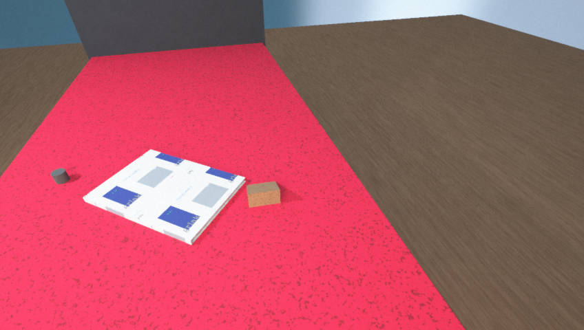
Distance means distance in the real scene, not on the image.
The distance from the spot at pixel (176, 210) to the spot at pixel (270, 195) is 0.150 m.
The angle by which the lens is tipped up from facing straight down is 52°.
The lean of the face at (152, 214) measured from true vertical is 90°.
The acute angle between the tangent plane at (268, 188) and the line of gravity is 64°.
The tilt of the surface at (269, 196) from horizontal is 90°.
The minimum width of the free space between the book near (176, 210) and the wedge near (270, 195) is 0.006 m.
